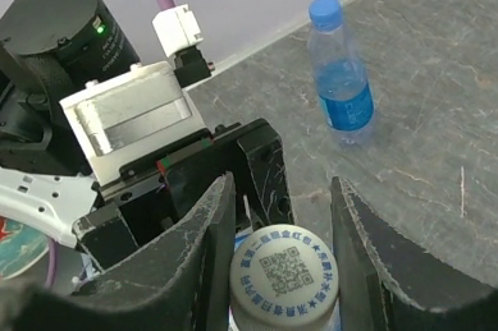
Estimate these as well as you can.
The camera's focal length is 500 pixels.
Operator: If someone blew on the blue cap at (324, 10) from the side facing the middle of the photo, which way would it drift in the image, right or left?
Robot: right
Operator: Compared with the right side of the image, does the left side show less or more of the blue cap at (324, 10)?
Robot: less
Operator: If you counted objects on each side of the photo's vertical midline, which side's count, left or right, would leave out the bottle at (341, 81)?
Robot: left
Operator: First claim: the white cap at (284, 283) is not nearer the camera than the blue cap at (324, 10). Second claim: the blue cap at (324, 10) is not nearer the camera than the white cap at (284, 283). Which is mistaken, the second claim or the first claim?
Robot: the first claim
